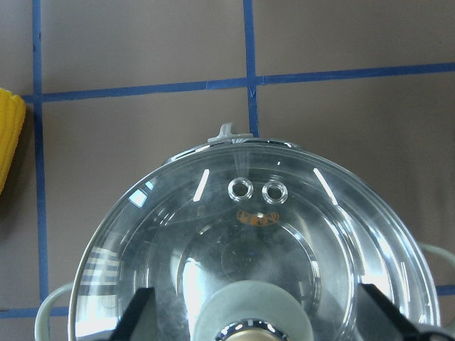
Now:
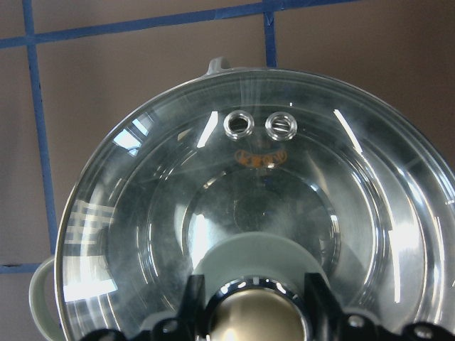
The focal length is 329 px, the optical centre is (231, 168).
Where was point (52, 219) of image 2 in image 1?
[43, 265]
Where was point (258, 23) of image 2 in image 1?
[242, 94]
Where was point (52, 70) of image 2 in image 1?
[56, 126]
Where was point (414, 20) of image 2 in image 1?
[372, 98]
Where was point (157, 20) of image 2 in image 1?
[155, 88]
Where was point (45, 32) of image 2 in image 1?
[52, 92]
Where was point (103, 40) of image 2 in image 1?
[105, 102]
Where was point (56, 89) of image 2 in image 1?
[58, 143]
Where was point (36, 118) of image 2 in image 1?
[37, 169]
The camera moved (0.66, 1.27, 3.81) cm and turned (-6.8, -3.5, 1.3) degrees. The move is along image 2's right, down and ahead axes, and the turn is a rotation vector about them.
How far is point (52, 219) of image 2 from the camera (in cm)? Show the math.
Same point in image 1: (43, 265)
Lens distortion: small
Corrected for the turn = (43, 265) rotated by (6.8, 3.5, -1.3) degrees = (75, 225)
Disparity in x = 75 - 52 = 23 px
Pixels from centre = 75 - 231 = -156 px
Depth = (focal length * move right - pixels from centre * move ahead) / disparity = (329 * 0.66 - (-156) * 3.81) / 23 = (217.14 - (-594.36)) / 23 = 811.5 / 23 = 35.3 cm
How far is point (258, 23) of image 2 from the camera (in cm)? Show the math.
Same point in image 1: (242, 94)
Lens distortion: small
Corrected for the turn = (242, 94) rotated by (6.8, 3.5, -1.3) degrees = (261, 51)
Disparity in y = 51 - 23 = 28 px
Pixels from centre = 51 - 168 = -117 px
Depth = (focal length * move down - pixels from centre * move ahead) / disparity = (329 * 1.27 - (-117) * 3.81) / 28 = (417.83 - (-445.77)) / 28 = 863.6 / 28 = 30.8 cm
